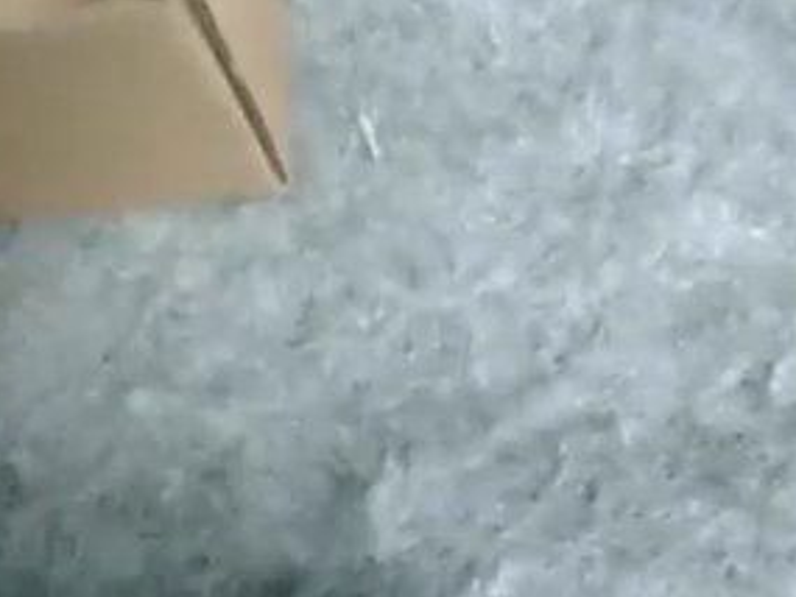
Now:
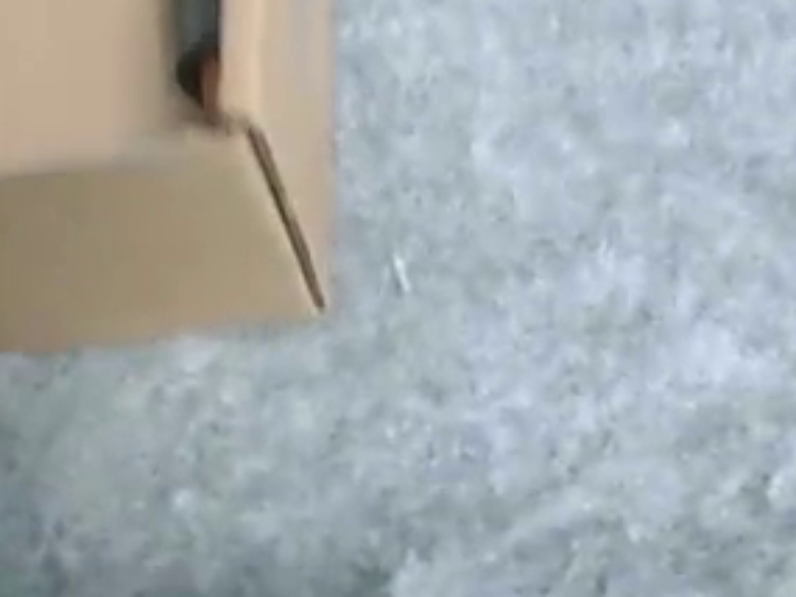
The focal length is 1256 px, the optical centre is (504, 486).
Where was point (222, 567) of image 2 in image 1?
[186, 474]
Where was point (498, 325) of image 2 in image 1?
[476, 192]
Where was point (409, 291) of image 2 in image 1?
[378, 156]
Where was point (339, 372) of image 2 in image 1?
[305, 251]
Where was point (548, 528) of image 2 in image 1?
[535, 429]
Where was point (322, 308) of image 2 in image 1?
[284, 180]
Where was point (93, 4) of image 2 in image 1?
out of view
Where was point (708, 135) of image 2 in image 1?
out of view
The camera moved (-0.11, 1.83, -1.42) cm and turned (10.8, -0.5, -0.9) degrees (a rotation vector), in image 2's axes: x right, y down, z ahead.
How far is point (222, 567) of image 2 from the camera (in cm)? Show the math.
Same point in image 1: (186, 474)
Lens distortion: small
Corrected for the turn = (186, 474) rotated by (-10.8, 0.5, 0.9) degrees = (191, 708)
Disparity in y = 708 - 567 = 141 px
Pixels from centre = 708 - 486 = 222 px
Depth = (focal length * move down - pixels from centre * move ahead) / disparity = (1256 * 1.83 - 222 * (-1.42)) / 141 = (2298.48 - (-315.24)) / 141 = 2613.72 / 141 = 18.5 cm
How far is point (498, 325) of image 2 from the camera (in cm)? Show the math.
Same point in image 1: (476, 192)
Lens distortion: small
Corrected for the turn = (476, 192) rotated by (-10.8, 0.5, 0.9) degrees = (490, 434)
Disparity in y = 434 - 325 = 109 px
Pixels from centre = 434 - 486 = -52 px
Depth = (focal length * move down - pixels from centre * move ahead) / disparity = (1256 * 1.83 - (-52) * (-1.42)) / 109 = (2298.48 - 73.84) / 109 = 2224.64 / 109 = 20.4 cm
